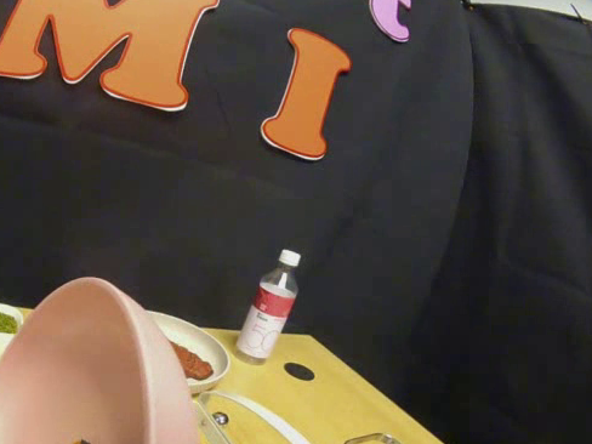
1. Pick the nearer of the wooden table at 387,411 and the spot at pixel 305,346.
wooden table at 387,411
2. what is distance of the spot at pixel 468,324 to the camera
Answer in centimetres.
90.8
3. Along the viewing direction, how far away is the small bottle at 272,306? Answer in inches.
21.7
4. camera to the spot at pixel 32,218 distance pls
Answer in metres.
0.500
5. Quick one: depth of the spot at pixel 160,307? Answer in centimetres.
64.5
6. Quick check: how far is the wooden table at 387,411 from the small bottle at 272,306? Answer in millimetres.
264
